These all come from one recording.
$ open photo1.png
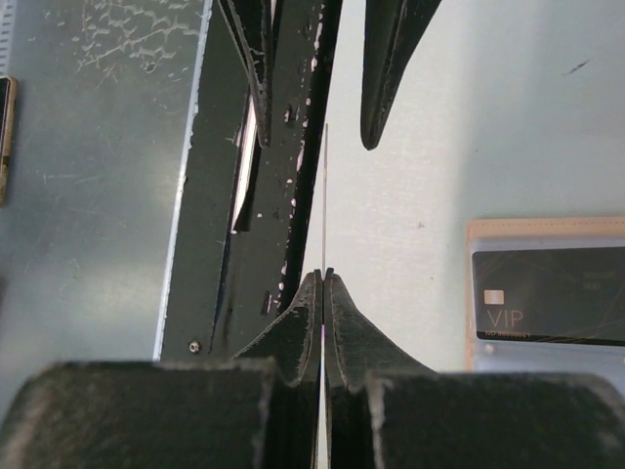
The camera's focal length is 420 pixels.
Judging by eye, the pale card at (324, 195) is 13 inches from the camera.
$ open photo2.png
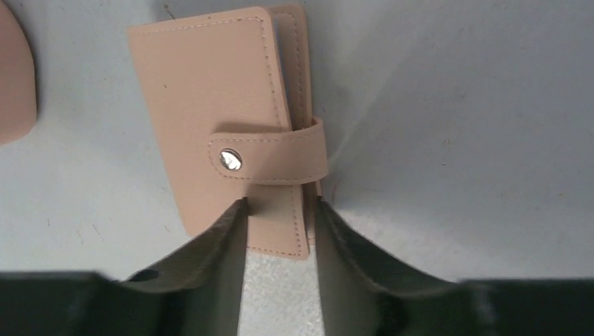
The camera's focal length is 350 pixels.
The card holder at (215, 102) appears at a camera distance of 5 inches.
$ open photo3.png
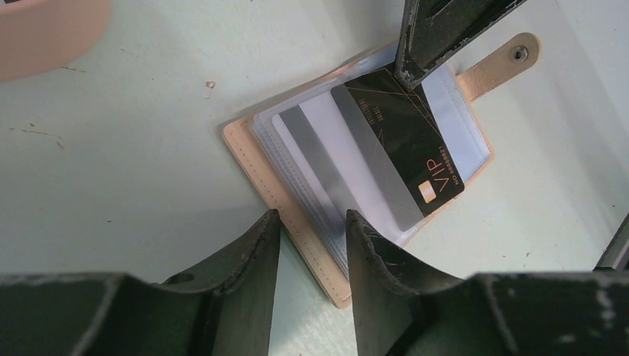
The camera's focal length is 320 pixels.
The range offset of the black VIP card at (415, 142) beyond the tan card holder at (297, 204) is 1 inch.
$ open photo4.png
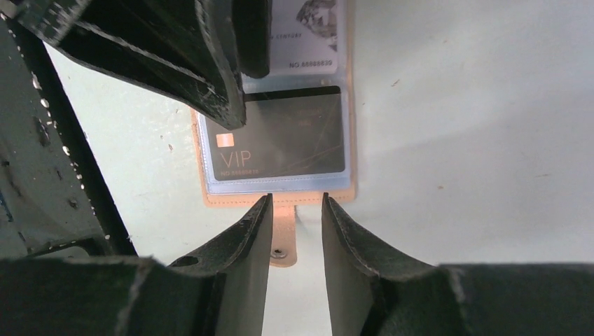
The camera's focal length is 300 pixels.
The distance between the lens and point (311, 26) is 7 inches.
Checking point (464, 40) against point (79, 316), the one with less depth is point (79, 316).
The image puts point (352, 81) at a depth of 7 inches.
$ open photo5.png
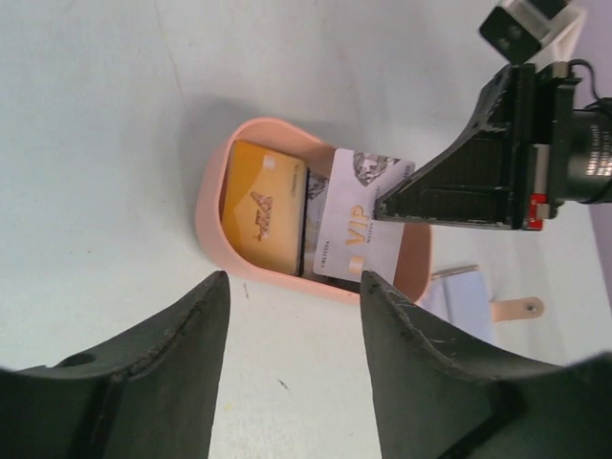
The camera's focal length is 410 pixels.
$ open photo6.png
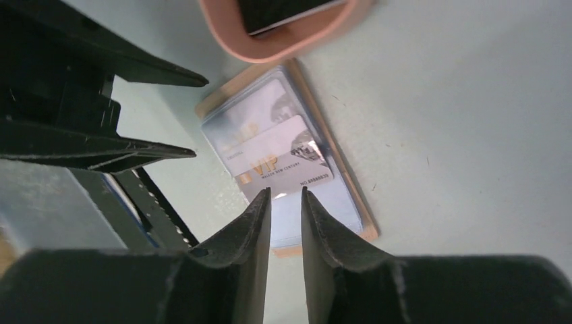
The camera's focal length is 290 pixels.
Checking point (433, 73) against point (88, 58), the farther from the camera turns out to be point (88, 58).
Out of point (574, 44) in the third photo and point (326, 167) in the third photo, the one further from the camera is point (574, 44) in the third photo.
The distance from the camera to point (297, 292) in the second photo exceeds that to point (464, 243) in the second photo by 2 inches.
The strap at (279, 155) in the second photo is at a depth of 5 inches.
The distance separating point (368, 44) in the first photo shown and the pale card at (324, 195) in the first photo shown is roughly 6 inches.
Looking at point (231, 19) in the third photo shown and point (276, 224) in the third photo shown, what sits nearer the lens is point (276, 224) in the third photo shown.
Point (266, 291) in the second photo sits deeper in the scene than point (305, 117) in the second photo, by 3 inches.
